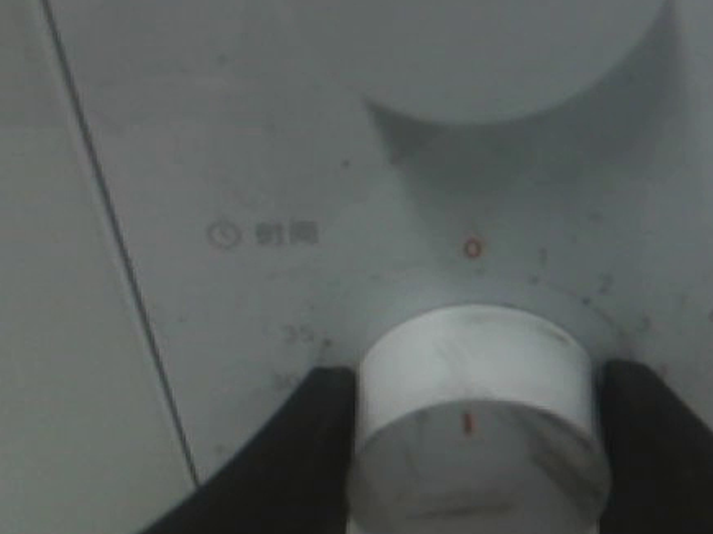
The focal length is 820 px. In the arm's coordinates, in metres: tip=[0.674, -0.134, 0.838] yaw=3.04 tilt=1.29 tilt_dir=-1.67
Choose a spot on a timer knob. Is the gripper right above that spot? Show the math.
Timer knob: at (472, 446)
Going straight down, the gripper lands at: (472, 424)
Gap right in the picture ≈ 0.000 m
Gap up in the picture ≈ -0.010 m
Picture right, in the arm's axes = (cos(yaw), sin(yaw)) = (cos(3.04), sin(3.04)) = (-0.995, 0.101)
Picture up, in the arm's axes = (-sin(yaw), cos(yaw)) = (-0.101, -0.995)
Move = gap right × picture right + gap up × picture up = 0.000 × (-0.995, 0.101) + (-0.010) × (-0.101, -0.995) = (0.001, 0.010) m
Goal = tip + move = (0.674, -0.134) + (0.001, 0.010) = (0.675, -0.124) m
Distance to move = √(0.001² + 0.010²) = 0.010 m
Lined up (within 0.02 m)? 0.010 < 0.02, so yes
